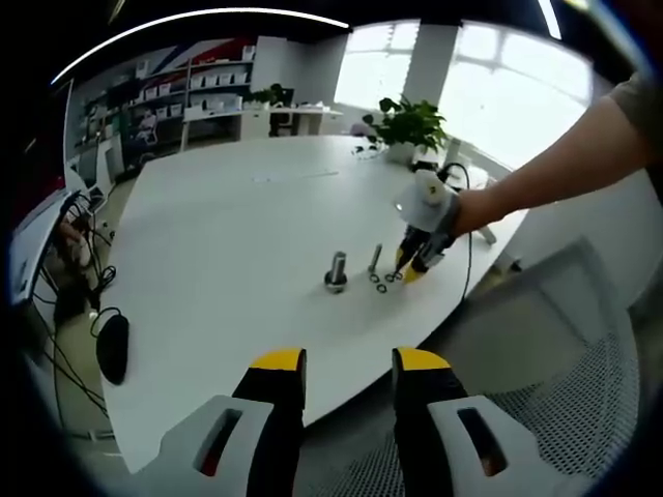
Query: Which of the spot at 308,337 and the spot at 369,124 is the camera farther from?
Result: Between the spot at 369,124 and the spot at 308,337, the one that lies farther from the camera is the spot at 369,124.
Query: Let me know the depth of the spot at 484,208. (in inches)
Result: The depth of the spot at 484,208 is 10.5 inches.
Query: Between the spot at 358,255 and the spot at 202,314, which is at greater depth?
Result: Of the spot at 358,255 and the spot at 202,314, the one with the larger depth is the spot at 358,255.
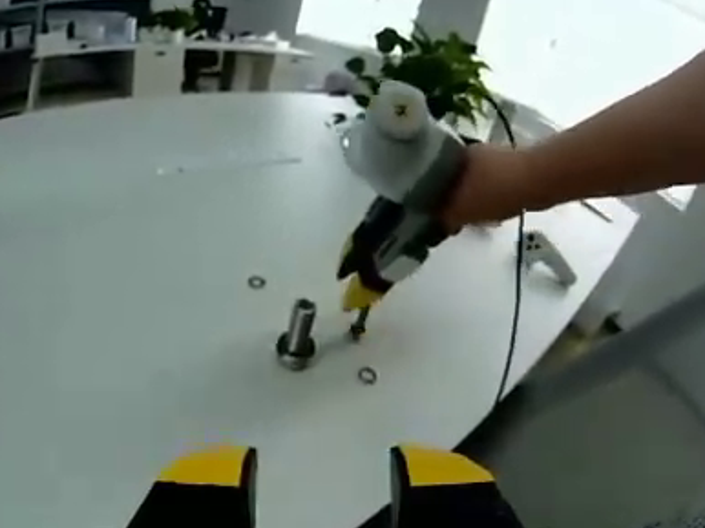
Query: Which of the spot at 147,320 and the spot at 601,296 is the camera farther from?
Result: Between the spot at 601,296 and the spot at 147,320, the one that lies farther from the camera is the spot at 601,296.
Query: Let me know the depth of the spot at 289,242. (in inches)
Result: The depth of the spot at 289,242 is 20.3 inches.
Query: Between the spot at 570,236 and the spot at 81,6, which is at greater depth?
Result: Of the spot at 570,236 and the spot at 81,6, the one with the larger depth is the spot at 81,6.
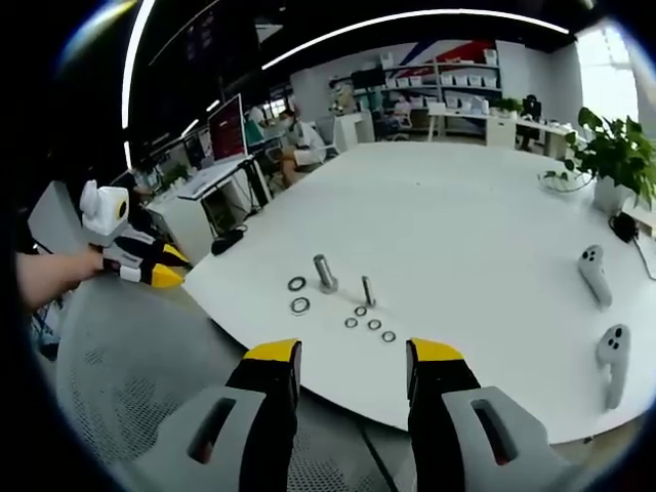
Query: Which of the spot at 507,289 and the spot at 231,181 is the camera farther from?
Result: Between the spot at 231,181 and the spot at 507,289, the one that lies farther from the camera is the spot at 231,181.
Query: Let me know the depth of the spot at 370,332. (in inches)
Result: The depth of the spot at 370,332 is 11.1 inches.
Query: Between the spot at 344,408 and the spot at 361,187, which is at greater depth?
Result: Of the spot at 344,408 and the spot at 361,187, the one with the larger depth is the spot at 361,187.
